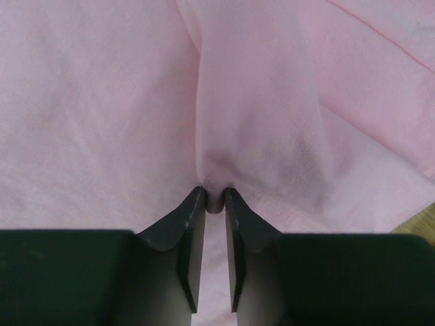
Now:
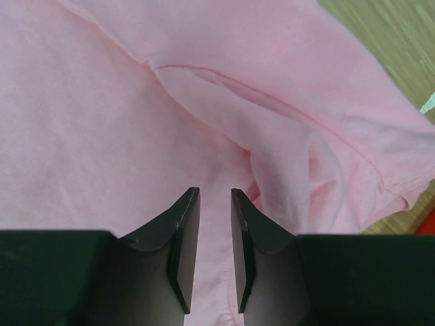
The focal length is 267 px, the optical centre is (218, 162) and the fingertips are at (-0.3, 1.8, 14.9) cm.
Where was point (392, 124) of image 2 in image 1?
out of view
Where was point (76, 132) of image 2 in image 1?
[83, 47]
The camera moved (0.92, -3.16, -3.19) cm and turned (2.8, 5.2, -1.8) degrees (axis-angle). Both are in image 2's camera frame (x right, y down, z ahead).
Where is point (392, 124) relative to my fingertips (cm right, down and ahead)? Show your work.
In image 1: out of view, so can't triangulate
Depth ≈ 20.2 cm
Right of the camera = (x - centre x) · depth / focal length = (392 - 218) · 20.2 / 267 = 13.2 cm
Down from the camera = (y - centre y) · depth / focal length = (124 - 162) · 20.2 / 267 = -2.9 cm
From the fingertips = (right, down, depth) - fingertips = (13.2, -2.9, 20.2) - (-0.3, 1.8, 14.9) = (13.5, -4.7, 5.3) cm
Between the fingers? no
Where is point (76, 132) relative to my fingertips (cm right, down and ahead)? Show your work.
In image 1: (83, 47)
Lens distortion: small
Corrected for the turn = (83, 47) rotated by (-2.8, -5.2, 1.8) degrees = (58, 52)
Disparity in y = 52 - 132 = -80 px
Pixels from centre = 52 - 162 = -110 px
Depth = (focal length · move down - pixels from centre · move ahead) / disparity = (267 · (-3.16) - (-110) · (-3.19)) / (-80) = (-843.72 - 350.9) / (-80) = -1194.62 / (-80) = 14.9 cm
Right of the camera = (x - centre x) · depth / focal length = (76 - 218) · 14.9 / 267 = -7.9 cm
Down from the camera = (y - centre y) · depth / focal length = (132 - 162) · 14.9 / 267 = -1.7 cm
From the fingertips = (right, down, depth) - fingertips = (-7.9, -1.7, 14.9) - (-0.3, 1.8, 14.9) = (-7.6, -3.5, 0.0) cm
Between the fingers? no
